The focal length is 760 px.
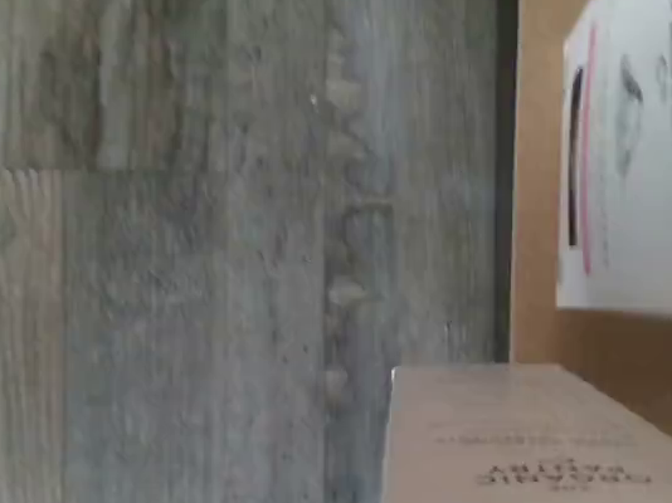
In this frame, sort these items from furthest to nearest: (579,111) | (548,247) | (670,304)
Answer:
(548,247), (579,111), (670,304)

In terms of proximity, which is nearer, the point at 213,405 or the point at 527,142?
the point at 527,142

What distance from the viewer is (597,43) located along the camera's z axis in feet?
0.907

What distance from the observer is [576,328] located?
340mm

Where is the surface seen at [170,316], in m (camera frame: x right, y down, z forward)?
(-0.091, 0.036, 0.421)

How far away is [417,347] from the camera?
41.3 cm

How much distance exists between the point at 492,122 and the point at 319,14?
112 millimetres

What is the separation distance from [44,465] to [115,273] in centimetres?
11.2

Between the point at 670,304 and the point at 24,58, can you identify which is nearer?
the point at 670,304

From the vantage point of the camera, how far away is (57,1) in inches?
17.10

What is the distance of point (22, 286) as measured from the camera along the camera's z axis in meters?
0.426

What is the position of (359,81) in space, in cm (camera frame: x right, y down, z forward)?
(1.3, -9.4, 42.2)

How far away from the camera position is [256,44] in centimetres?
42.6

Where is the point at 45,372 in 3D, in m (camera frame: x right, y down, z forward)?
(-0.158, 0.067, 0.423)

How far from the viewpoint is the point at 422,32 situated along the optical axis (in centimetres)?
42.2

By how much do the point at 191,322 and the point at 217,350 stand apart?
0.067 ft

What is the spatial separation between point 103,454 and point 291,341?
119mm

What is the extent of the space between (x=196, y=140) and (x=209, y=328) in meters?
0.104

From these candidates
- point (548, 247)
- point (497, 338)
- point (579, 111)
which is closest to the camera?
point (579, 111)

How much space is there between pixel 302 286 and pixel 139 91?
0.140 metres

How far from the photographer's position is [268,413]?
0.415 meters

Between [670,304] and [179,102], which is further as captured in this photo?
[179,102]

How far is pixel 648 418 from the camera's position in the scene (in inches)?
13.20
